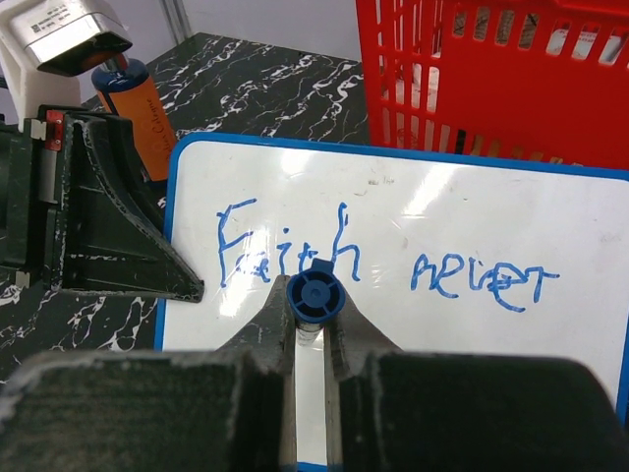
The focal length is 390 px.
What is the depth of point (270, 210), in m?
0.25
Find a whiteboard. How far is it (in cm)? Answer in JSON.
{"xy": [464, 256], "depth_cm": 23.8}
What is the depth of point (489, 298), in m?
0.24
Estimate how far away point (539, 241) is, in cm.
23.4
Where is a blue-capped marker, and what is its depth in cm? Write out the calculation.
Pixel: (315, 292)
Opposite edges: (291, 307), (343, 290)
Size in the image = sqrt((343 - 291)^2 + (307 - 290)^2) = 55 px
True size ≈ 1.4 cm
Distance from the camera = focal length * true size / size in the image = 390 * 1.4 / 55 = 9.9 cm
